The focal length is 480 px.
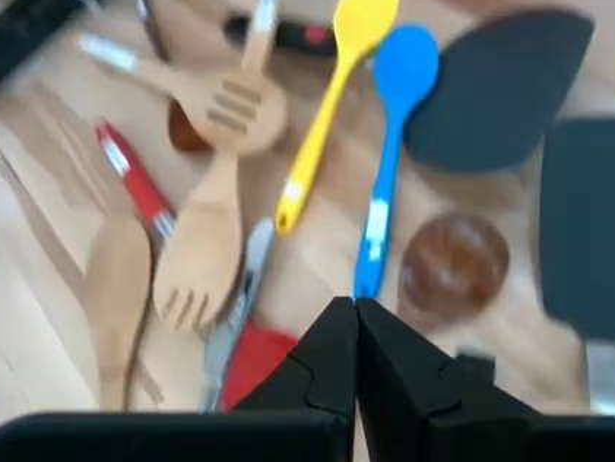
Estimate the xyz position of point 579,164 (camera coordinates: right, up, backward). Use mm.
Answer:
(149, 36, -259)

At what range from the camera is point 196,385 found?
0.322 metres

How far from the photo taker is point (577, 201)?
259mm

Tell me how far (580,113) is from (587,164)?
0.221 feet

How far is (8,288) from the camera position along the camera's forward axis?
1.318 ft

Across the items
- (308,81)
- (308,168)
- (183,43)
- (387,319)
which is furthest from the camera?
(183,43)

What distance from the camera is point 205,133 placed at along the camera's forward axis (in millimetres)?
351

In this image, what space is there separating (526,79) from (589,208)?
89 millimetres

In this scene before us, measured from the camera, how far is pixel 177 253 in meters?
0.331

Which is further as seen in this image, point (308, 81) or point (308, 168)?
point (308, 81)

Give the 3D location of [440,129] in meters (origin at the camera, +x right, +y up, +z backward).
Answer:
(0.087, 0.066, -0.310)

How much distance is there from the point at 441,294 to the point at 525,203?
0.084 metres

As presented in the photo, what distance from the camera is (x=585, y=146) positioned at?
0.259 meters

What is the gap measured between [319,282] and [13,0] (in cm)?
46.5

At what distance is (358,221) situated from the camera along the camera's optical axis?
327mm

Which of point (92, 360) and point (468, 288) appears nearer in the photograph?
point (468, 288)

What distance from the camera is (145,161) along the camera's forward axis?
0.401 m

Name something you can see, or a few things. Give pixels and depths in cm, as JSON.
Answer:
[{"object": "blue spoon", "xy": [390, 132], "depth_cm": 32.2}, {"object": "yellow spoon", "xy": [361, 22], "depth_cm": 34.1}]
